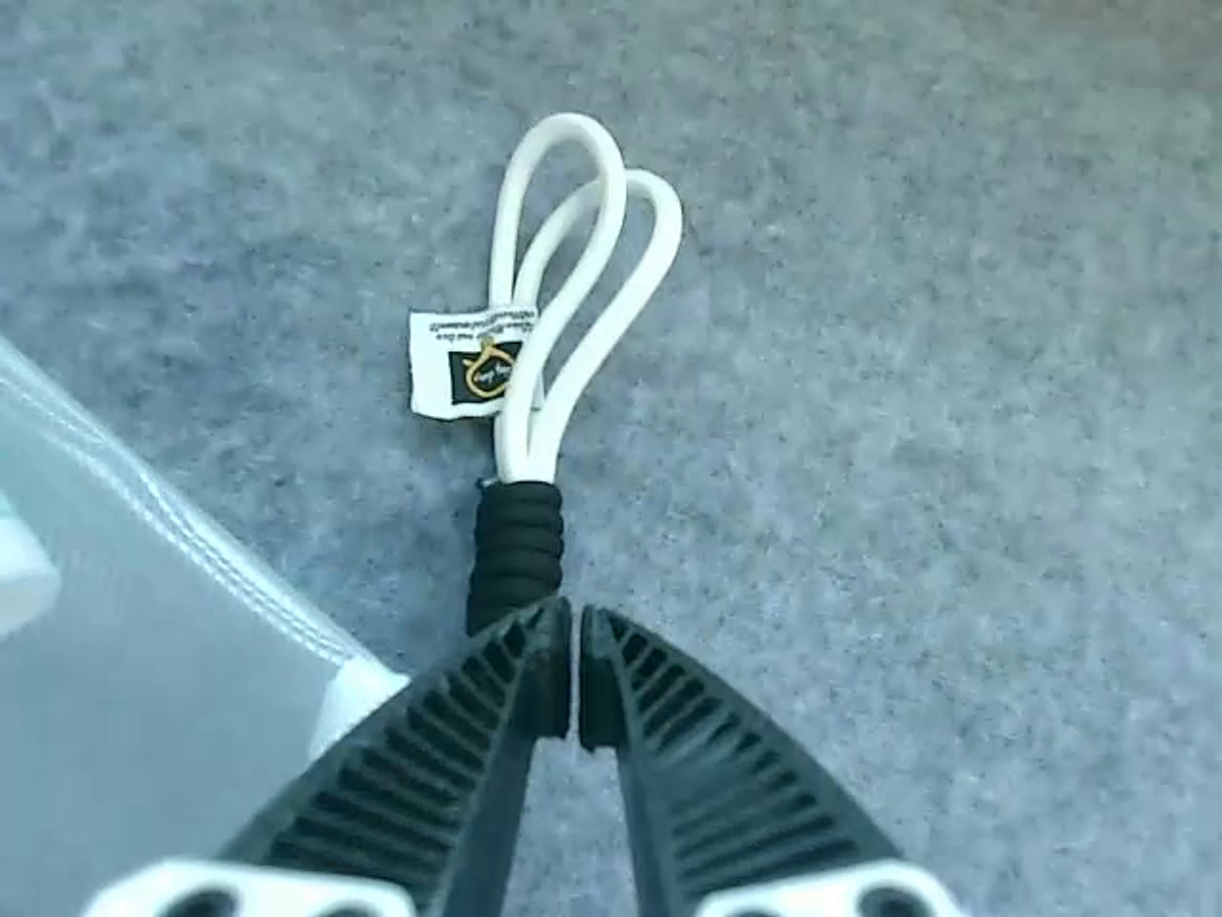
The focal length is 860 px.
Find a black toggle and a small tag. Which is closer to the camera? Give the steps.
Black toggle: at (520, 524), depth ≈ 15.9 cm
Small tag: at (464, 354), depth ≈ 18.6 cm
Depths: 15.9 < 18.6
Closer to the camera: black toggle
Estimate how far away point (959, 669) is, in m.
0.178
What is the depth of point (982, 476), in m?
0.200
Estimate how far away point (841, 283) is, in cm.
21.9
